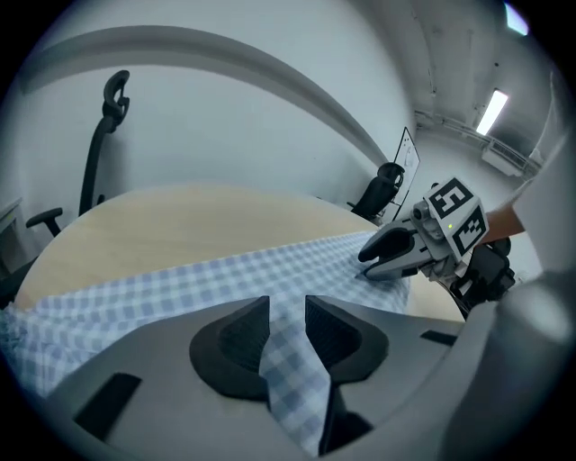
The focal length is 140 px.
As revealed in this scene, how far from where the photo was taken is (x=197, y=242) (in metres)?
0.19

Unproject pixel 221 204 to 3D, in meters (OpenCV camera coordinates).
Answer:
(-0.174, -0.065, 0.332)

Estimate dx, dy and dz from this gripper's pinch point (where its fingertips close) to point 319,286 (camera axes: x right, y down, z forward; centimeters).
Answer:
(3.3, 2.4, 6.5)

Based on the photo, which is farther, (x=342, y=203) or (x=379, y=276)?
(x=342, y=203)

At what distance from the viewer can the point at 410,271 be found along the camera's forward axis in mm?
149

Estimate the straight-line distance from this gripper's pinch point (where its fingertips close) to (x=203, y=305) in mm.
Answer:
95

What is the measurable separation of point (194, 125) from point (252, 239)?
0.81 meters

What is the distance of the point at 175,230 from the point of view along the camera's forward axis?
7.58 inches

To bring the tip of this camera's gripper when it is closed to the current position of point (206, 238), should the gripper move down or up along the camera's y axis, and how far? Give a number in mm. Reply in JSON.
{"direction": "up", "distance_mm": 40}

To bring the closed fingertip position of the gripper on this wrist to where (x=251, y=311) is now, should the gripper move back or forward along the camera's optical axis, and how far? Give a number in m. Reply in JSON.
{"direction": "back", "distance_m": 0.027}

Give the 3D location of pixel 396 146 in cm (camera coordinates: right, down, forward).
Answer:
(190.0, -147.5, 180.2)

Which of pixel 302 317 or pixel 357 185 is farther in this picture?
pixel 357 185

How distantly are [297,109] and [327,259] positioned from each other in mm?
1143

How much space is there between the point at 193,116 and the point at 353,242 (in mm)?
960

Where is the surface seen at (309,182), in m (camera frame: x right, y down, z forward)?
(0.204, -0.475, 1.310)

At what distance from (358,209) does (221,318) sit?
1.14 meters

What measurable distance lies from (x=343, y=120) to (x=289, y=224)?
148.3cm

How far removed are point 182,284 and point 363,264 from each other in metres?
0.29

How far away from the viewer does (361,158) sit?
1.64 metres

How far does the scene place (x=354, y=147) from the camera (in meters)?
1.44

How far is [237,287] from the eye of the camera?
0.14 m

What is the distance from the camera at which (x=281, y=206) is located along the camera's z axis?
0.43 m

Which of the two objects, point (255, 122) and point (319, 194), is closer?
point (255, 122)

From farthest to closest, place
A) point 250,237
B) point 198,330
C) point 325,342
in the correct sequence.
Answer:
1. point 250,237
2. point 325,342
3. point 198,330

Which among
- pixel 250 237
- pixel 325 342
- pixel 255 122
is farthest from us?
pixel 255 122

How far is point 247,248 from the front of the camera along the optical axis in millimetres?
206

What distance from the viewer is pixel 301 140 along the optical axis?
1.01m
